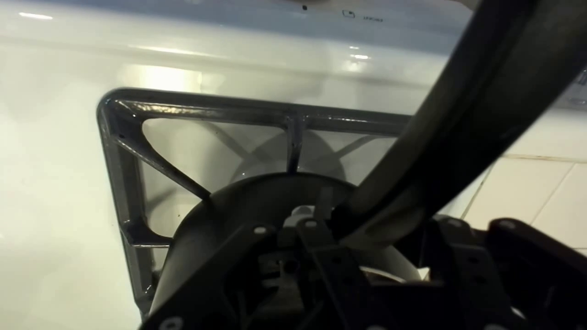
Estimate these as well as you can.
Looking through the camera, the spot at (398, 233) is about 12.5 cm away.
Judging by eye, the spot at (553, 256) is 10.5 cm from the camera.
Ranking the spot at (42, 76) and the spot at (124, 213) by depth, the farther comes out as the spot at (124, 213).
Straight-line distance, the spot at (387, 283) to the spot at (42, 76): 23.0 cm.
The spot at (387, 283) sits 9.9 cm from the camera.
The camera's distance to the spot at (131, 248) comes out to 29.4 cm.
